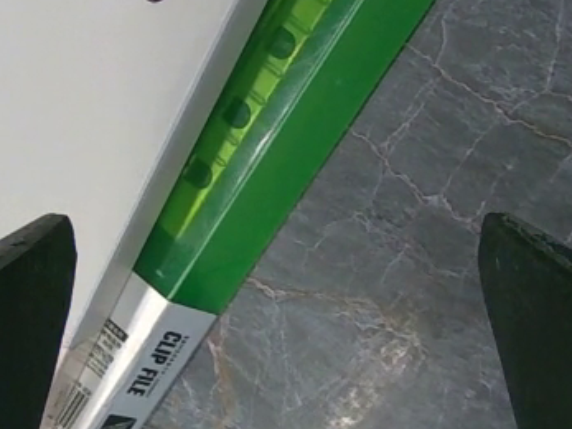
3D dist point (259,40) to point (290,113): 2.3 cm
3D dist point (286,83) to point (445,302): 7.9 cm
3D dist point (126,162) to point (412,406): 11.2 cm
